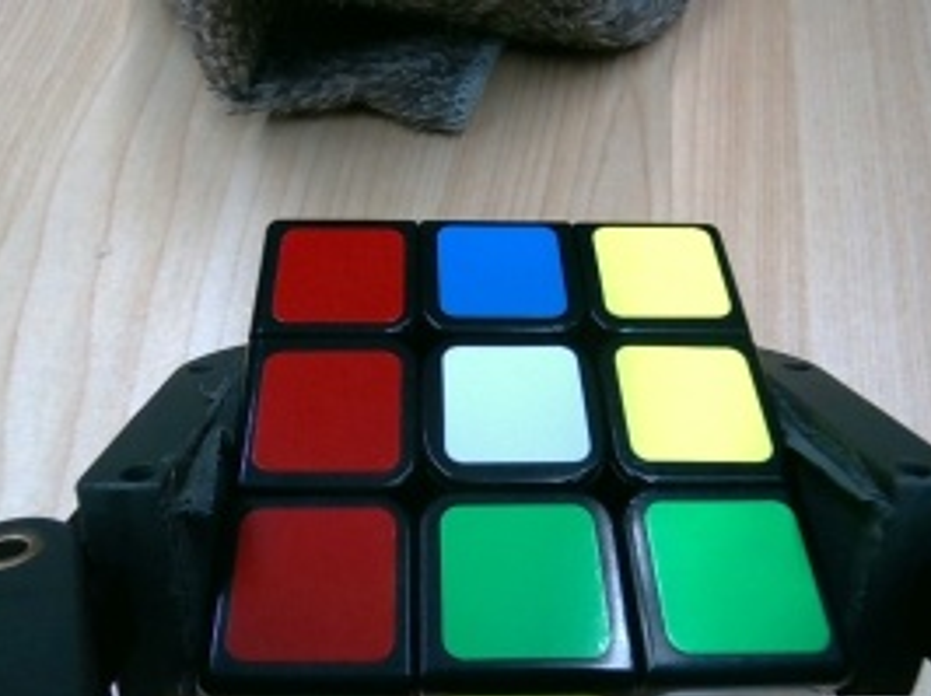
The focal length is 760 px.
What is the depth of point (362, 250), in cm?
9.6
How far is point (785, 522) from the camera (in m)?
0.077
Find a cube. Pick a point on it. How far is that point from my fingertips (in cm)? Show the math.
Where the fingertips would meet: at (509, 433), depth ~ 11.2 cm
Cube: at (512, 456), depth ~ 8.1 cm
Forward = object depth - fingertip depth = 8.1 - 11.2 = -3.1 cm
Right of the fingertips ~ -0.2 cm
Down from the fingertips ~ 0.2 cm
Straight-line distance = sqrt(forward**2 + right**2 + down**2) = sqrt((-3.1)**2 + (-0.2)**2 + 0.2**2) = 3.1 cm
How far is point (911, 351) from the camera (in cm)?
14.6
